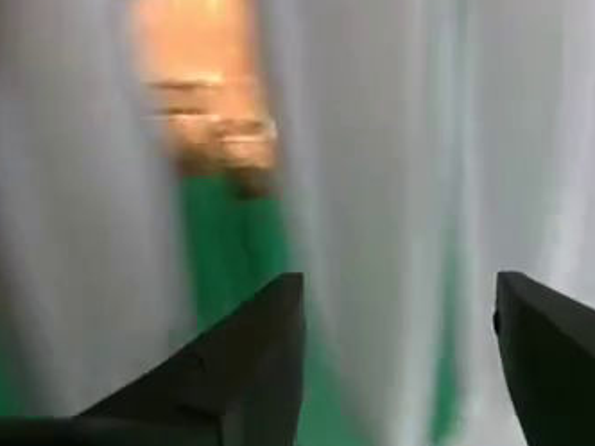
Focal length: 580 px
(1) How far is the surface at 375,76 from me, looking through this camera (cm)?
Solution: Seen from the camera, the surface at 375,76 lies at a depth of 13.3 cm.
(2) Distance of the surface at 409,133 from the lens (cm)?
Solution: Along the camera's viewing axis, the surface at 409,133 is 14.0 cm out.
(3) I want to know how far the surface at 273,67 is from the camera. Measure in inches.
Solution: The surface at 273,67 has a depth from the camera of 4.7 in.
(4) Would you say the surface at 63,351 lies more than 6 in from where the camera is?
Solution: no
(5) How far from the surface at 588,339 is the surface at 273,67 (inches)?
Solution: The surface at 588,339 lies at a distance from the surface at 273,67 of about 3.1 in.
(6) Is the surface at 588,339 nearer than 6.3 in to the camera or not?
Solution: yes
